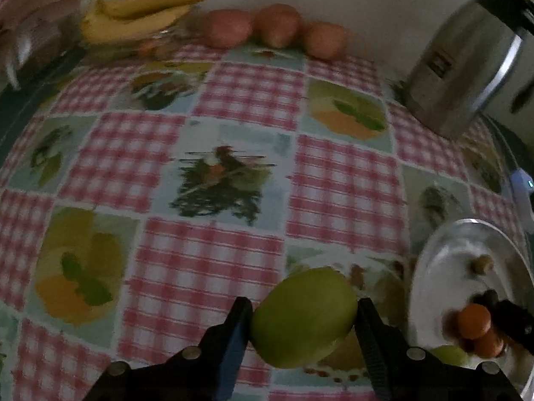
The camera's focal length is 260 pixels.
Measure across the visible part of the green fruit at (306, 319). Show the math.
Physical span ≈ 3.6 cm
Edges: (273, 289), (335, 346)
Apparent span = sqrt((335 - 273)^2 + (346 - 289)^2) = 84 px
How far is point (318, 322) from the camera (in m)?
0.099
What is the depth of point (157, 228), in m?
0.200
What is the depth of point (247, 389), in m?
0.167
